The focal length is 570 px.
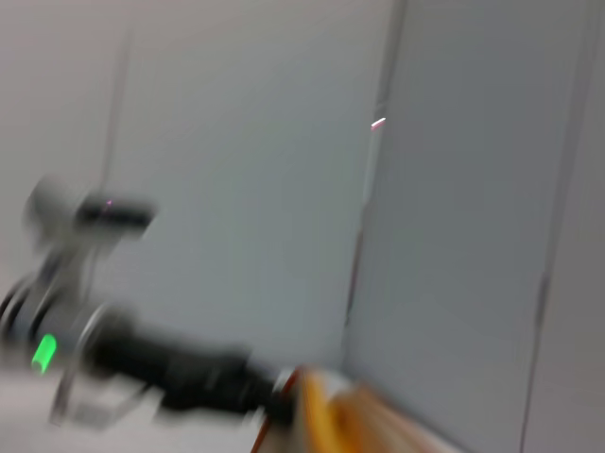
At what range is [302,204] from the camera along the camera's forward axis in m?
0.998

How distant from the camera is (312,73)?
0.978 m

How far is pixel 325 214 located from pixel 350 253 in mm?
91

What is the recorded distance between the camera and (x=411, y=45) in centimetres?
101.4

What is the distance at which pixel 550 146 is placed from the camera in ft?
2.492

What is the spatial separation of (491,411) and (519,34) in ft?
1.742

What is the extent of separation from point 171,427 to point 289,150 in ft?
1.555

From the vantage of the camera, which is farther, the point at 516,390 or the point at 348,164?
the point at 348,164

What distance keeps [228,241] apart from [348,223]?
23.0cm

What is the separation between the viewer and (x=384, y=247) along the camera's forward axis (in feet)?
3.316

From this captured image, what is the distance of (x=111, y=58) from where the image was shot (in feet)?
2.734

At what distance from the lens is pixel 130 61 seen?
0.846m

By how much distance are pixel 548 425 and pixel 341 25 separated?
2.291ft

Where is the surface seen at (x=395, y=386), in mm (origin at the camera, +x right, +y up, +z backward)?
(144, -264, -953)

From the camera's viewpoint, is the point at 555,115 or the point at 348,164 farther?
the point at 348,164

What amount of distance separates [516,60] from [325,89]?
0.317m

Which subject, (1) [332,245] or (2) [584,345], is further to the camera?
(1) [332,245]

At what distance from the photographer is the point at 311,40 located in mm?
970

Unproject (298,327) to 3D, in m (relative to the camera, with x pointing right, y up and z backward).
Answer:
(-0.019, -0.178, -1.021)

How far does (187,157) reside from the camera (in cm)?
89.9

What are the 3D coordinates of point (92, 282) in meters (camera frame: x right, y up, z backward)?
(-0.322, -0.082, -0.856)
